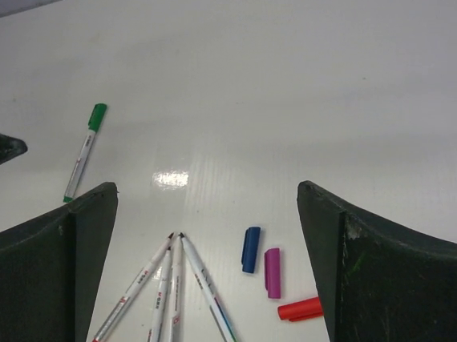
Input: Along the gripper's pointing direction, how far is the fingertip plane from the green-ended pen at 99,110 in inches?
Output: 9.2 inches along the approach axis.
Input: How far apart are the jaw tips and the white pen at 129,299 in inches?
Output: Around 8.7 inches, I'd say.
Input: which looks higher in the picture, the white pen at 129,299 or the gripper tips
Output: The gripper tips are higher in the picture.
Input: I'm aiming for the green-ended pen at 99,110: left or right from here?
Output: I'd say left.
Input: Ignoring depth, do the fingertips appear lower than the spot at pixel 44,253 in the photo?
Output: No.
